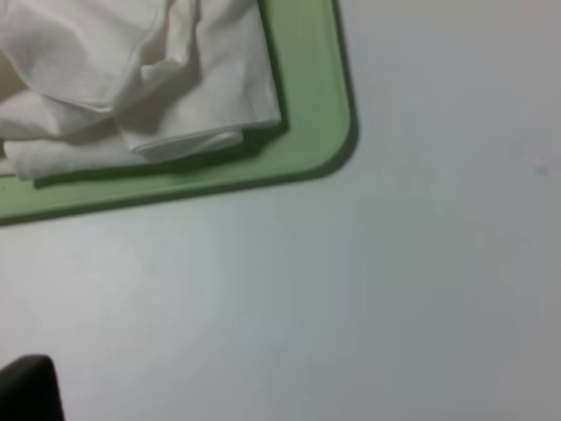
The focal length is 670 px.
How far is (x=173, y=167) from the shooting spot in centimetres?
43.4

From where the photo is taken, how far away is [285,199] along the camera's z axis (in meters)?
0.425

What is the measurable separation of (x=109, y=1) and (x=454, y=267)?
0.266m

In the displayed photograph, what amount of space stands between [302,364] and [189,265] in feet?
0.304

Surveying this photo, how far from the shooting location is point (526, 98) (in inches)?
16.80

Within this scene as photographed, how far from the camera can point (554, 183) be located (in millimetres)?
416

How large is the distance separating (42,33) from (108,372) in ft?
0.667

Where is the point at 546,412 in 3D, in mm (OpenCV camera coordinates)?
(156, 119, 391)

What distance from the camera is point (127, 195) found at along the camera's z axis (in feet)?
1.402

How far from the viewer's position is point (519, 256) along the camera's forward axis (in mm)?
409

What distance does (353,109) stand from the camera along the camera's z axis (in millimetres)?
433

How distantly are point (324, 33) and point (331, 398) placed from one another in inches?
9.10

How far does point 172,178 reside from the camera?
0.432m

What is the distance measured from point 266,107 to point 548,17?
192 mm

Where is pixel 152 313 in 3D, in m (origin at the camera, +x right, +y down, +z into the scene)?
(-0.079, 0.064, 0.419)

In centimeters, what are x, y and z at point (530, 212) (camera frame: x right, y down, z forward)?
(15.5, 0.1, 41.3)

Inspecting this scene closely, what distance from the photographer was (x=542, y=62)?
16.95 inches

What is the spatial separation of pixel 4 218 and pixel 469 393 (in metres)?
0.310
